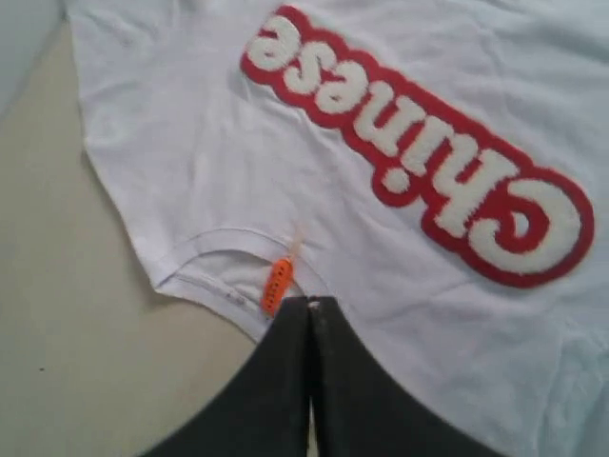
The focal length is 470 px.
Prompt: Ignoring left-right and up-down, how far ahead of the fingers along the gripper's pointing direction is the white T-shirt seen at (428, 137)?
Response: 24.6 cm

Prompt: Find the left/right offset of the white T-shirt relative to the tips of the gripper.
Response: right 9.3 cm

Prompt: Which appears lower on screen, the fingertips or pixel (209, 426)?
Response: pixel (209, 426)

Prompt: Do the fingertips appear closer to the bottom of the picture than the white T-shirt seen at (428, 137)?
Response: yes

